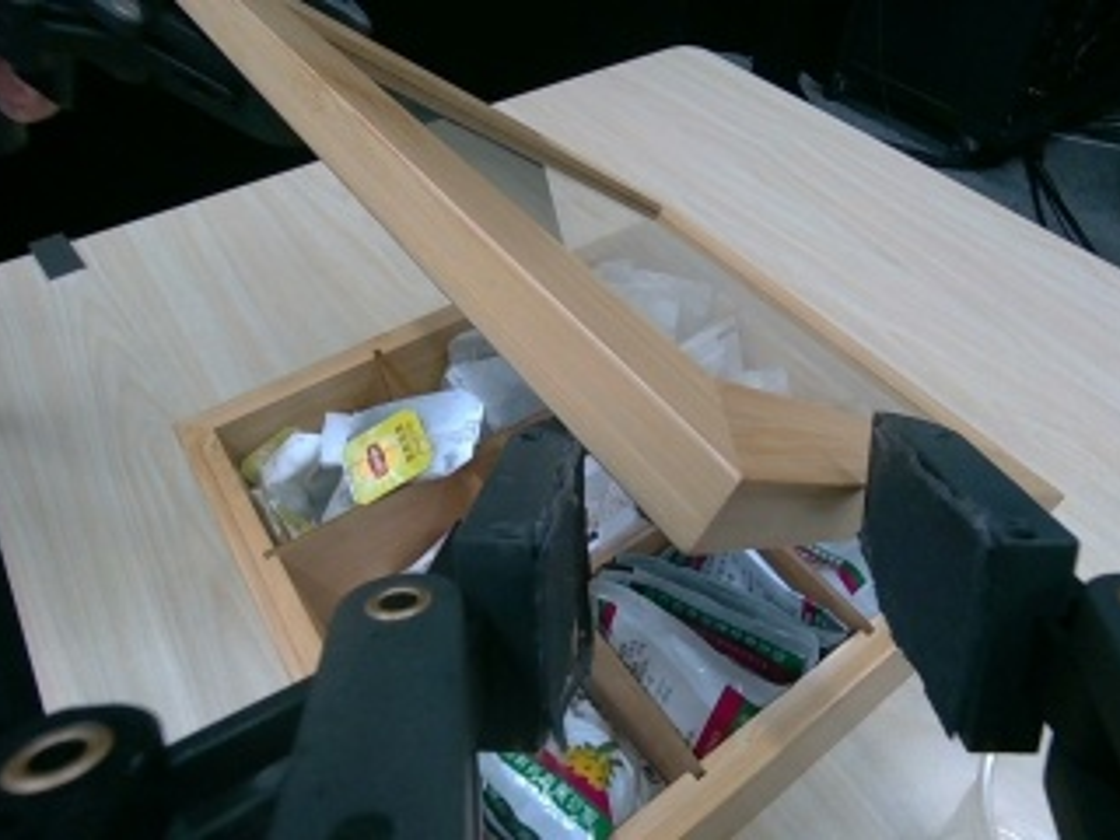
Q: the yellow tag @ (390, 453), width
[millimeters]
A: 30
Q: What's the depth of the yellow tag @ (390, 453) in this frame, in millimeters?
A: 270
